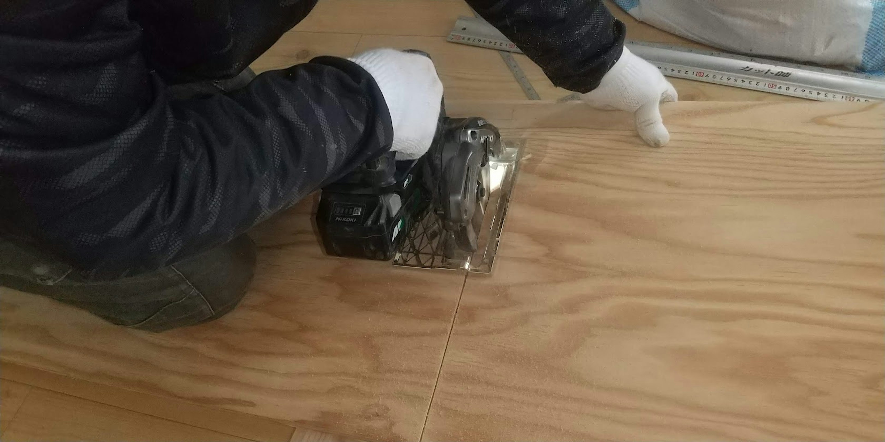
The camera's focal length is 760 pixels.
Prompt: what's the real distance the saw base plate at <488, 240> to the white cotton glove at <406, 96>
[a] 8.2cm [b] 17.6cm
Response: b

